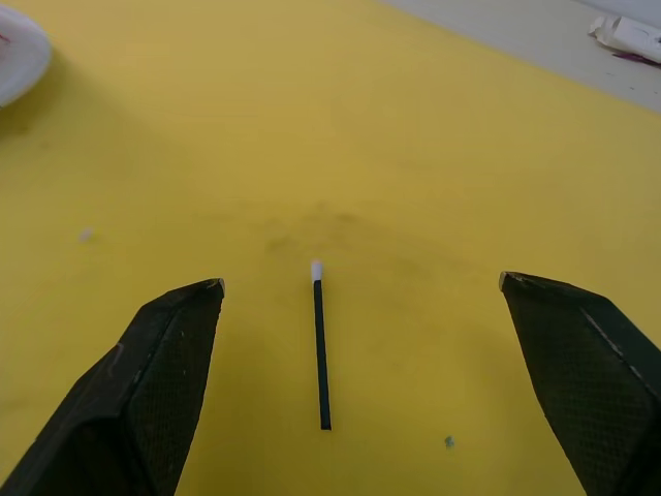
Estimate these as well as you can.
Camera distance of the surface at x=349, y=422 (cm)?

about 10.3 cm

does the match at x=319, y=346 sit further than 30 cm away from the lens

nope

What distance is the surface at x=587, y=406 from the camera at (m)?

about 0.070 m

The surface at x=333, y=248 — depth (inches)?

about 5.5 in

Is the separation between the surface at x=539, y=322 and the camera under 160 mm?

yep

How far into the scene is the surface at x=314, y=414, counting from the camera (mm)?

about 102 mm

